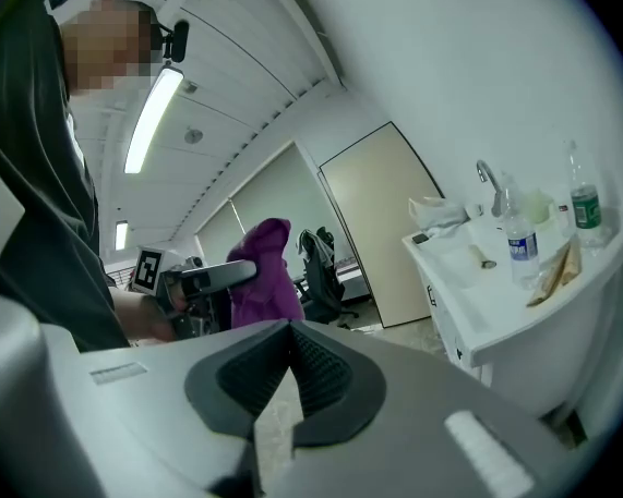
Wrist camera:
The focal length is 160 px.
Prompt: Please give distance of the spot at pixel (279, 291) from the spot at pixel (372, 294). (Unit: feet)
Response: 5.1 feet

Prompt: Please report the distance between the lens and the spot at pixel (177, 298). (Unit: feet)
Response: 0.6 feet

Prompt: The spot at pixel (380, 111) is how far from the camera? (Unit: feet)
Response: 4.7 feet

